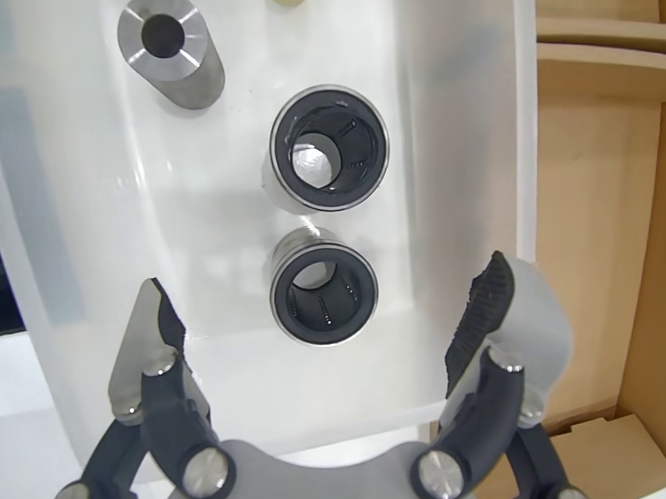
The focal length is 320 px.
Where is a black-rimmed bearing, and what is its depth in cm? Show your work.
Location: (340, 115)
Edge pixels: (329, 86), (329, 210)
Size in the image = 210 - 86 = 124 px
Actual size ~ 5.1 cm
Depth = focal length * actual size / size in the image = 320 * 5.1 / 124 = 13.2 cm
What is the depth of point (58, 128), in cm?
17.1
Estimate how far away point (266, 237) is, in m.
0.207
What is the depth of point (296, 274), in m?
0.147
